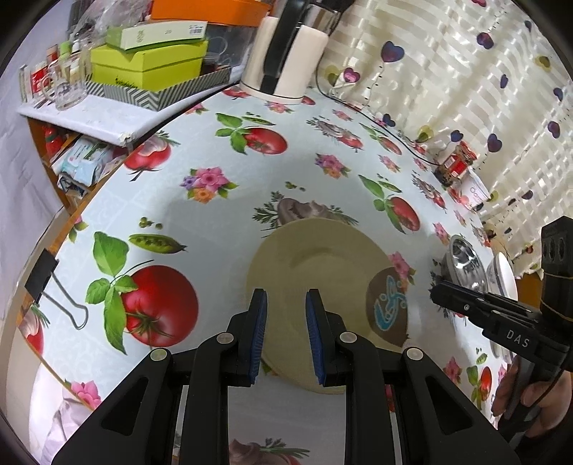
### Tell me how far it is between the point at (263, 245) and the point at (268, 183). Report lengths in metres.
approximately 0.108 m

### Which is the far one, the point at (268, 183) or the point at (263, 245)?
the point at (268, 183)

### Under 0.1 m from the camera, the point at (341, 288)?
no

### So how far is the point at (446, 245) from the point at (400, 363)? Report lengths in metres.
approximately 0.359 m

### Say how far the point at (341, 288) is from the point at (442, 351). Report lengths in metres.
approximately 0.187 m

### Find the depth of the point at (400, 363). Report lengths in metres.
approximately 0.065 m

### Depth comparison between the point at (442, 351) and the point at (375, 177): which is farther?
the point at (375, 177)

